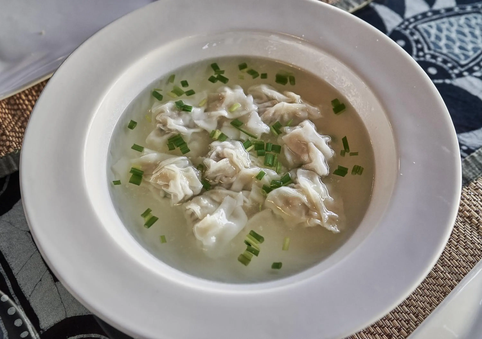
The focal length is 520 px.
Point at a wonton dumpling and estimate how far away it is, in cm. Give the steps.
Position in the image: (216, 216)
Opposite edges: (196, 238), (240, 192)
Apparent span = sqrt((240 - 196)**2 + (238 - 192)**2) = 64 px
Actual span ~ 3.3 cm
Distance = focal length * actual span / apparent span = 520 * 3.3 / 64 = 26.8 cm
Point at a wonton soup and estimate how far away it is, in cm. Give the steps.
Position in the image: (240, 170)
Opposite edges: (109, 166), (371, 172)
Apparent span = sqrt((371 - 109)**2 + (172 - 166)**2) = 262 px
Actual span ~ 14.2 cm
Distance = focal length * actual span / apparent span = 520 * 14.2 / 262 = 28.2 cm
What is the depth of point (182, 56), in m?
0.30
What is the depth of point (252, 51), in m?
0.31
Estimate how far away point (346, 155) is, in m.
0.29
